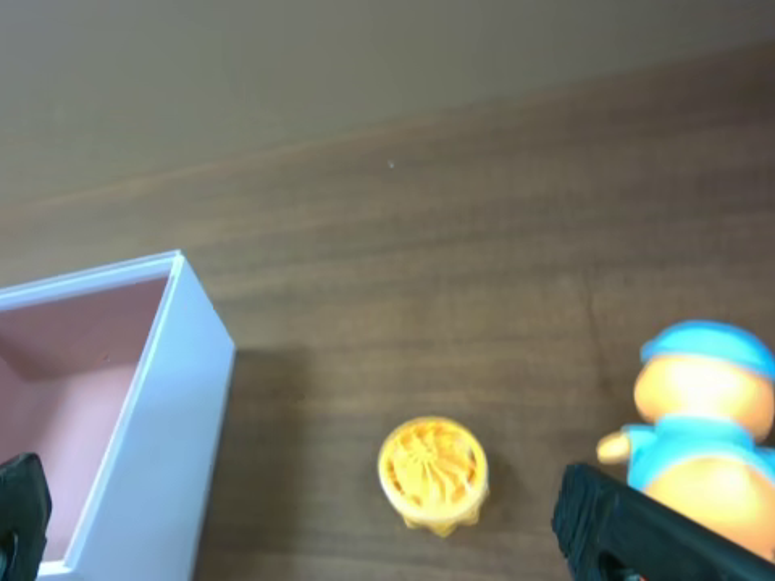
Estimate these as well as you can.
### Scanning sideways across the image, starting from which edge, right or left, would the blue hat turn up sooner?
right

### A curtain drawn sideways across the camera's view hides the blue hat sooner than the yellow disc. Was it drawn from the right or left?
right

